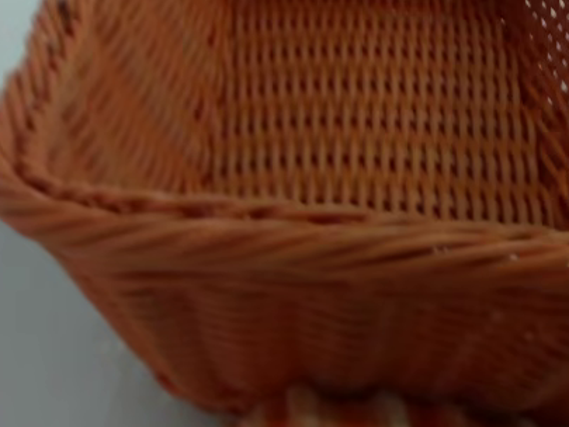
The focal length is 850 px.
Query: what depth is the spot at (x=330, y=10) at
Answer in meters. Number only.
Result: 0.379
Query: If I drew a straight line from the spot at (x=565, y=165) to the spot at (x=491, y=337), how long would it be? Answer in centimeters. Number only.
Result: 13.8
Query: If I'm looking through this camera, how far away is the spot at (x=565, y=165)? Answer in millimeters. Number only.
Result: 302
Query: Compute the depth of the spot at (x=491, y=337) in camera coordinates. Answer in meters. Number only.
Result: 0.183
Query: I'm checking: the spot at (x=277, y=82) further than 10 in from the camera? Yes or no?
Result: yes
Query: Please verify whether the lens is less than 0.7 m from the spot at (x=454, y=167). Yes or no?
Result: yes
